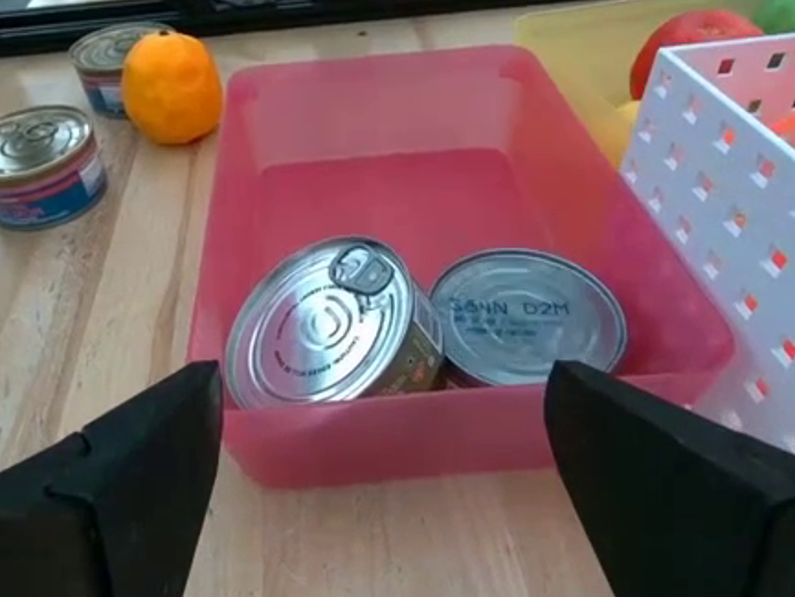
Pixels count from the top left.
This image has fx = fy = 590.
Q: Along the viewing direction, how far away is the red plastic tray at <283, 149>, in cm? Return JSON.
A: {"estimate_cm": 40.2}
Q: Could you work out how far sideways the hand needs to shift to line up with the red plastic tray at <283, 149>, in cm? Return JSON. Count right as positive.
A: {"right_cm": -3.9}
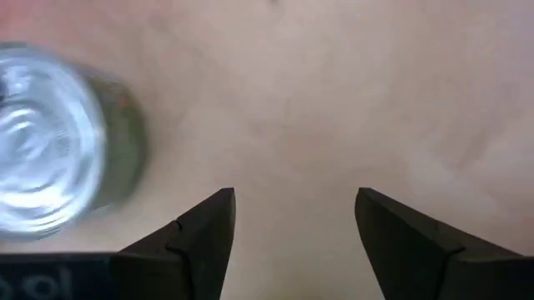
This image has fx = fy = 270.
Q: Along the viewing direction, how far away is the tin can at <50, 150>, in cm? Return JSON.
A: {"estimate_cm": 12.3}
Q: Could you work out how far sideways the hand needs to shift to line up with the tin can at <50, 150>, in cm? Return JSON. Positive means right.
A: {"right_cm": -11.1}
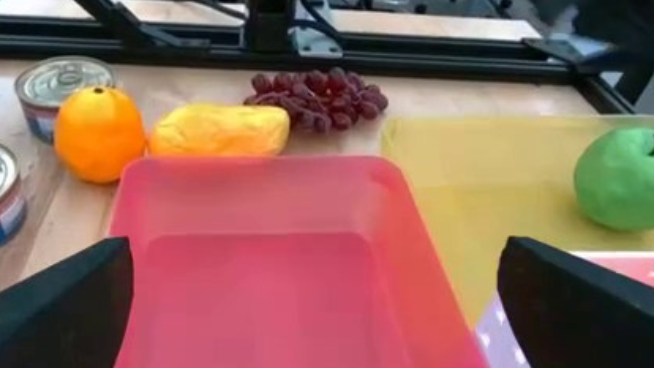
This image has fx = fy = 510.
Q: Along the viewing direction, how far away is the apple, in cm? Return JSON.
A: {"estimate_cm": 37.6}
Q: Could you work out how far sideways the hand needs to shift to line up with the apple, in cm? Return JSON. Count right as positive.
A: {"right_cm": 26.6}
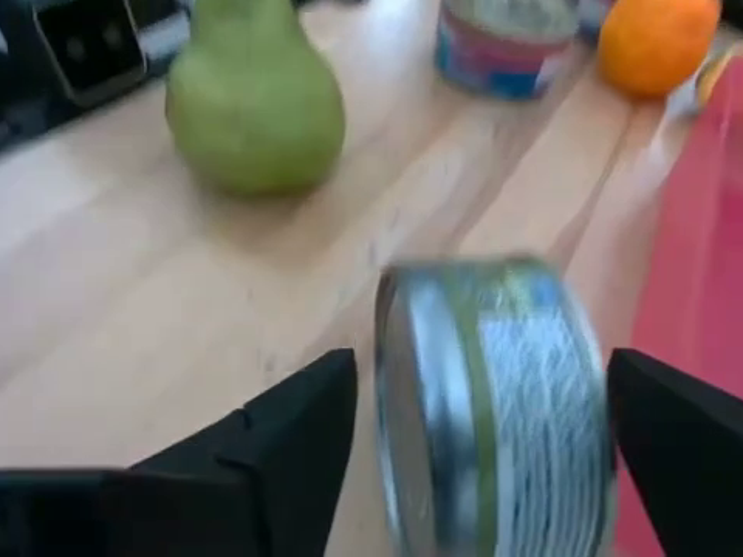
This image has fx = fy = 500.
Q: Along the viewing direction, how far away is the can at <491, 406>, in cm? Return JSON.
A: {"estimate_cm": 9.2}
